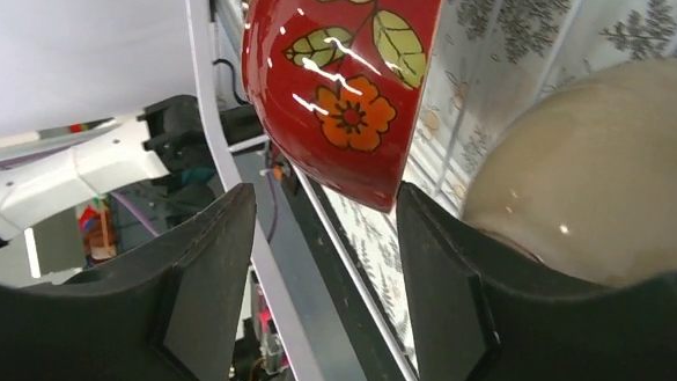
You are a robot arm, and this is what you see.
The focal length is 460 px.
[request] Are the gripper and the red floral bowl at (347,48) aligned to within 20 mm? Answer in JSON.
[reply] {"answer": false}
